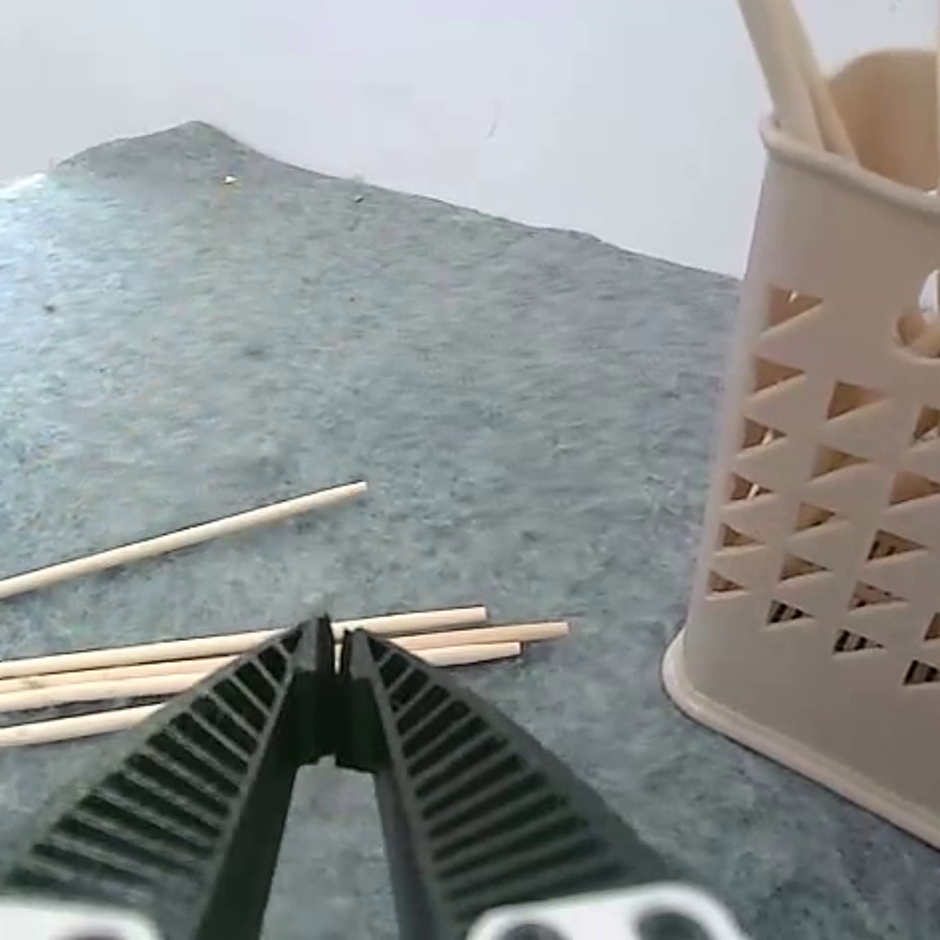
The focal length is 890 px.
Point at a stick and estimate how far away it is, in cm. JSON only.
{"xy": [18, 584], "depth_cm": 29.8}
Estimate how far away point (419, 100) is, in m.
0.579
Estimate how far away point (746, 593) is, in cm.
21.6
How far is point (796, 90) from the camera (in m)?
0.159
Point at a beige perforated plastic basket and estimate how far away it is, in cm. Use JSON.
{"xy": [847, 643], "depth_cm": 20.6}
